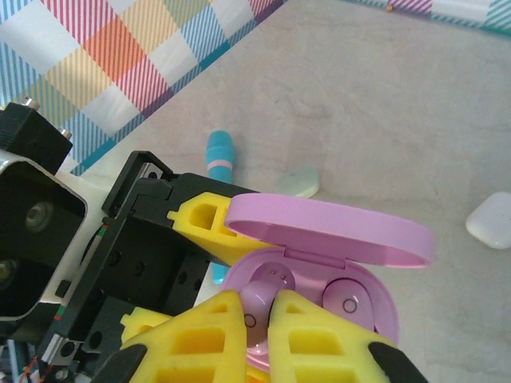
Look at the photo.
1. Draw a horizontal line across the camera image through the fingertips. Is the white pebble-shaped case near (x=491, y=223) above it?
yes
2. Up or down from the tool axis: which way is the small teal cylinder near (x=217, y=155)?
down
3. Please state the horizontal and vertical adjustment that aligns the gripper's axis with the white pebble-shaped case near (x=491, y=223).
23.8cm right, 9.2cm down
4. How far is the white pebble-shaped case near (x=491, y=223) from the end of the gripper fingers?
about 32.4cm
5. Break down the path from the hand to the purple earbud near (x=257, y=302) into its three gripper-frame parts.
0.0cm right, 0.7cm up, 0.3cm back
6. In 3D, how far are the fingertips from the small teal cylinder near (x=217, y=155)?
about 39.0cm
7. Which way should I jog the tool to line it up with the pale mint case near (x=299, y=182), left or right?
right
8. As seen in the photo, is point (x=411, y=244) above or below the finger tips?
above
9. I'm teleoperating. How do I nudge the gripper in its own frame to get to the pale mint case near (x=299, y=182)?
6.0cm right, 9.7cm down, 30.7cm forward
